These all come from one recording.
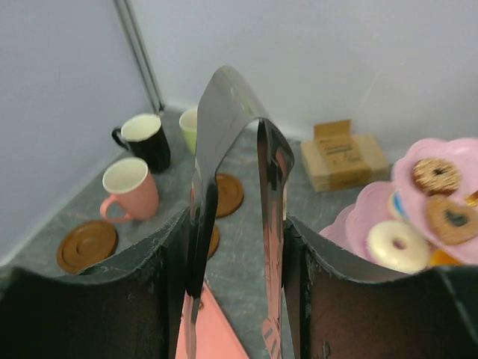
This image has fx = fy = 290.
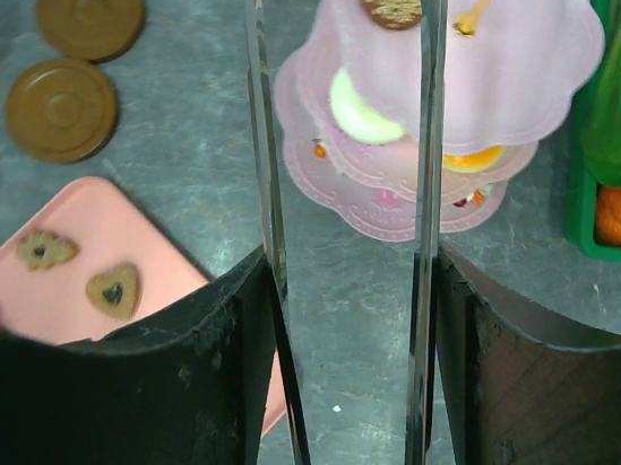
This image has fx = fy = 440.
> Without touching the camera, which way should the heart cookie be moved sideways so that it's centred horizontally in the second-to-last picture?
Left
